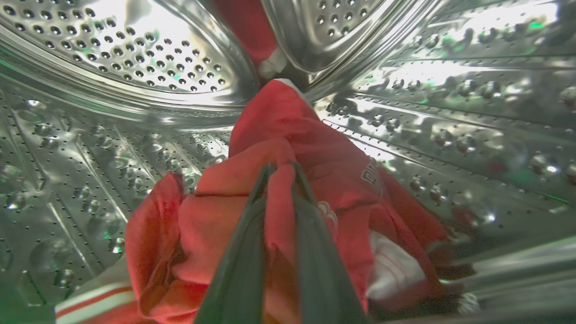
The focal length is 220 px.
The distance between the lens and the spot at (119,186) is 0.216m.
